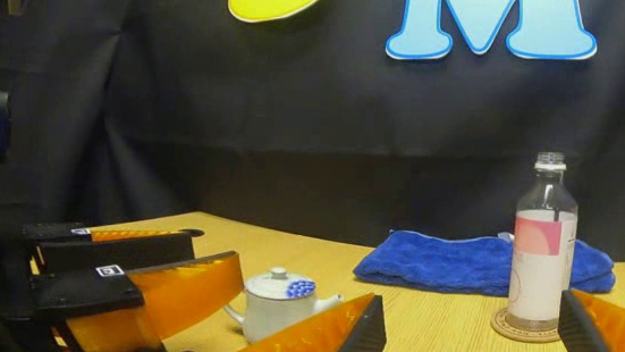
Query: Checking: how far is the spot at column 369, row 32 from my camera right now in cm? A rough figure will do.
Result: Maybe 59 cm.
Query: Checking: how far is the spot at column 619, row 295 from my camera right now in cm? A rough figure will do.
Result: Maybe 30 cm.
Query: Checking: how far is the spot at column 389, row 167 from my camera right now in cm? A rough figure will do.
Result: Maybe 60 cm.
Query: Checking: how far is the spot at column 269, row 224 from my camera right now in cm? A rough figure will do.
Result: Maybe 75 cm.
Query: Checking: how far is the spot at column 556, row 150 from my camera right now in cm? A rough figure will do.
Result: Maybe 46 cm.
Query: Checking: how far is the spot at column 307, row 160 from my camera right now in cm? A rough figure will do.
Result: Maybe 68 cm.
